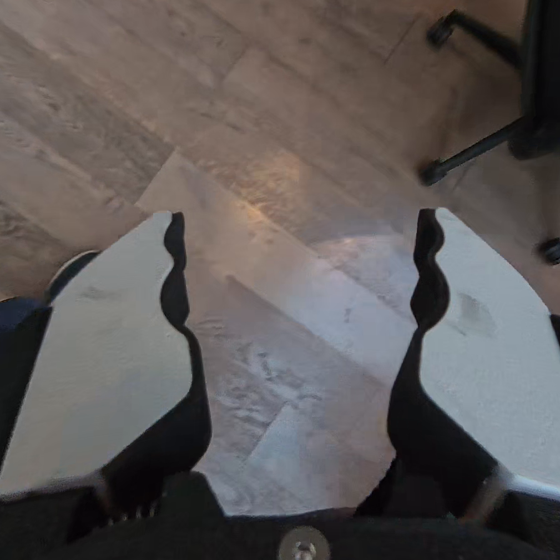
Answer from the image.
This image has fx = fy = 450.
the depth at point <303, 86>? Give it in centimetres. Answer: 108.7 cm.
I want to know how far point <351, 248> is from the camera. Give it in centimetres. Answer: Maybe 110.2 cm.
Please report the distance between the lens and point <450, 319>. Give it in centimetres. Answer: About 8.7 cm from the camera.
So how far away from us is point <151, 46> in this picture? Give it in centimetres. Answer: Somewhere near 106.7 cm.
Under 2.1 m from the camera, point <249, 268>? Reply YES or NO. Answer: YES
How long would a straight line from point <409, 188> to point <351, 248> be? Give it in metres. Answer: About 0.216 m.
